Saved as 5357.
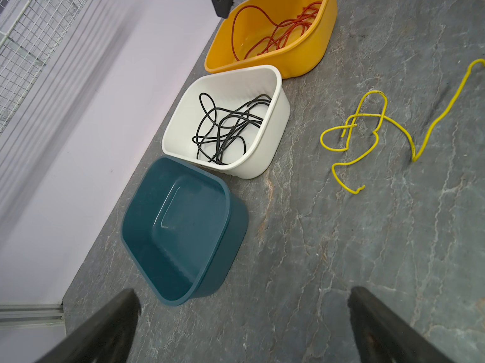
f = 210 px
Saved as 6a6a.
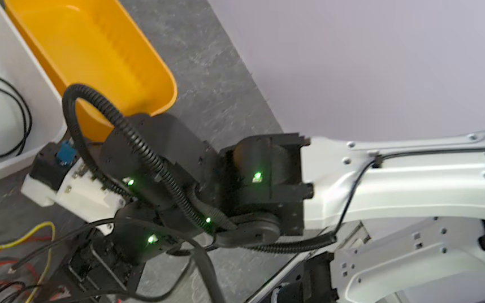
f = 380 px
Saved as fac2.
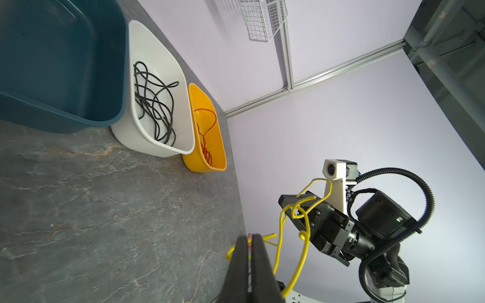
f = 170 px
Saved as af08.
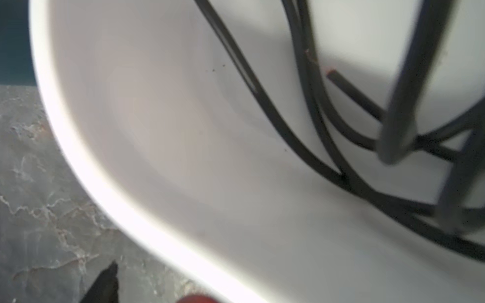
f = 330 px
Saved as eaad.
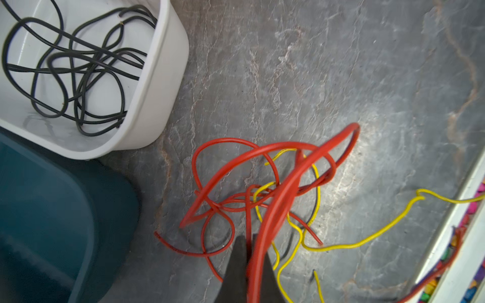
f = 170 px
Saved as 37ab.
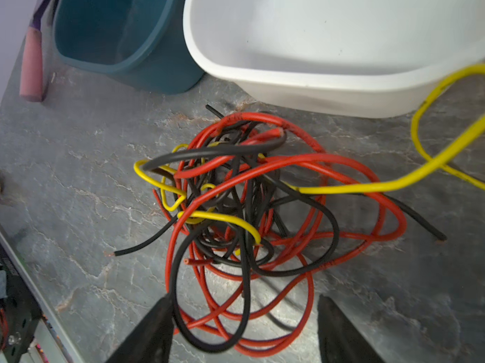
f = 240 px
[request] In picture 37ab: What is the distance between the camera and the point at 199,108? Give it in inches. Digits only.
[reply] 8.5
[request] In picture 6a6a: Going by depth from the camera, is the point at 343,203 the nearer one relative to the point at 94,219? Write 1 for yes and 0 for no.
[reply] 1
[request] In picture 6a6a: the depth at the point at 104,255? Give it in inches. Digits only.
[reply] 13.4
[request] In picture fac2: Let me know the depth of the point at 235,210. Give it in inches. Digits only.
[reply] 27.4
